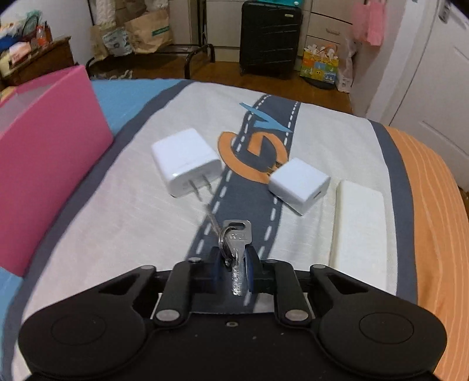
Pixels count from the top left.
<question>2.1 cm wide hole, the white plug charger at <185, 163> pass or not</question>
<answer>no</answer>
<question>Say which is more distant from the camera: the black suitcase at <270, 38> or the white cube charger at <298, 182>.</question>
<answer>the black suitcase</answer>
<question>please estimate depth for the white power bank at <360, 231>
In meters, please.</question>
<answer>0.156 m</answer>
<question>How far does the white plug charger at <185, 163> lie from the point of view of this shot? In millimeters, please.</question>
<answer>178 mm</answer>
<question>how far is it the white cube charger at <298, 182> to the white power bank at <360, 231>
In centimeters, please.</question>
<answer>6.7 cm</answer>
